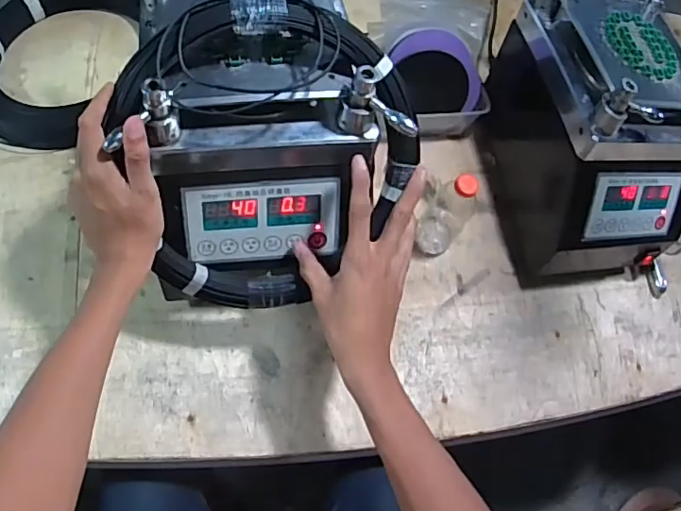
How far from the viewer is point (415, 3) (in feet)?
2.27

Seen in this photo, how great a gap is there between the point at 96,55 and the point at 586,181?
70.8 centimetres

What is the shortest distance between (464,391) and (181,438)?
33.5 centimetres

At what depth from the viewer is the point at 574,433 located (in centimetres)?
133.0

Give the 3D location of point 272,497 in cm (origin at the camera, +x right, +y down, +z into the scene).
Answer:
(-12.7, 52.8, 118.9)

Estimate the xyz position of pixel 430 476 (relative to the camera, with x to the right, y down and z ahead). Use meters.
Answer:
(0.082, 0.181, 0.457)

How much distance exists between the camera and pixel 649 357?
736 millimetres

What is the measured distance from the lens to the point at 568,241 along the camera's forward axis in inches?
25.72

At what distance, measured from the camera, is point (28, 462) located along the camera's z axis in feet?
1.09

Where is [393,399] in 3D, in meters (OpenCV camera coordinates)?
(0.049, 0.123, 0.495)

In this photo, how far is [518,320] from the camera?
723 mm

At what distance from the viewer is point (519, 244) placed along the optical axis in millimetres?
754

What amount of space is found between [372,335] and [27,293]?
429mm

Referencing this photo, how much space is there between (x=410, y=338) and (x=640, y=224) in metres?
0.33

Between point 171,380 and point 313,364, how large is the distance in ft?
0.54

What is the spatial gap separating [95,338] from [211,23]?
10.74 inches

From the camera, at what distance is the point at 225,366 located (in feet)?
2.12

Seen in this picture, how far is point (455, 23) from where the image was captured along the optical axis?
0.74 metres
